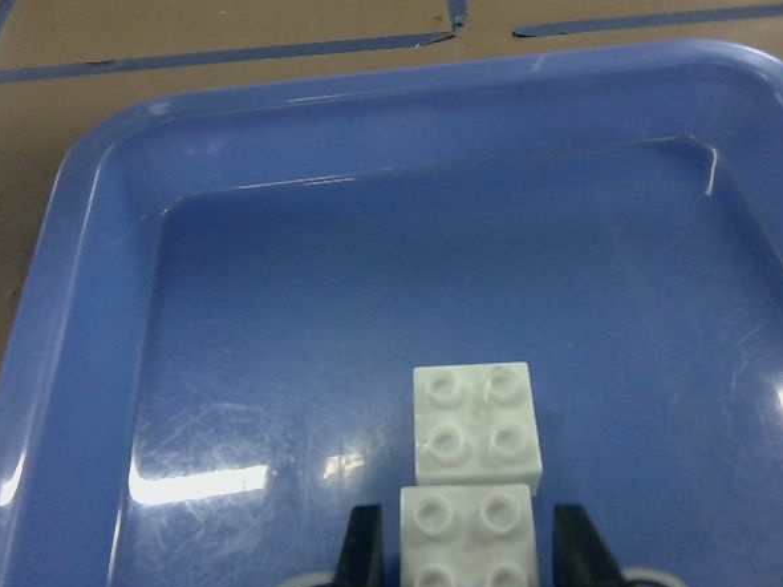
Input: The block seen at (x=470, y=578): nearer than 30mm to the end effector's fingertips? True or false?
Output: true
